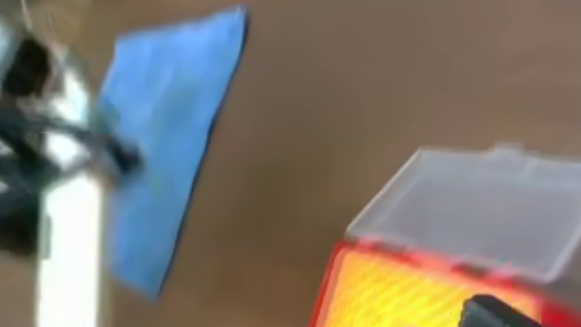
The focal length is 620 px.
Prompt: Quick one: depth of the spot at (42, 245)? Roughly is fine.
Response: 29 cm

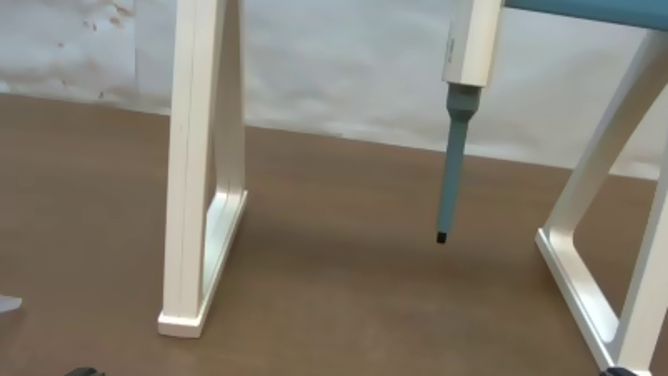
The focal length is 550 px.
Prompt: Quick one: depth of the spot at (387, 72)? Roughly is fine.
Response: 60 cm

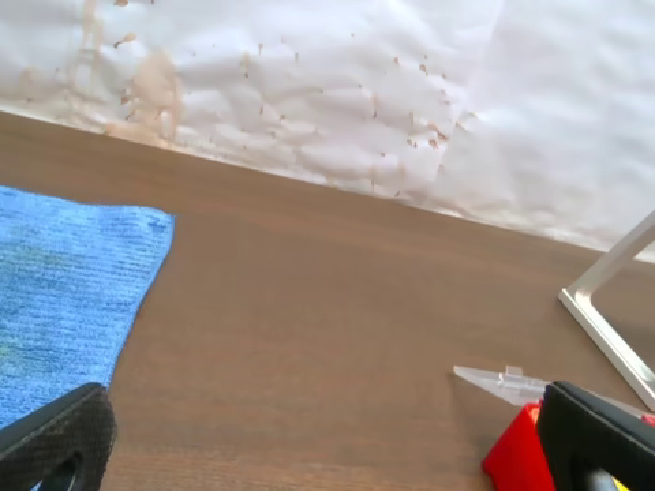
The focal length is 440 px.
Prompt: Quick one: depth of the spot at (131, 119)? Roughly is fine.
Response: 55 cm

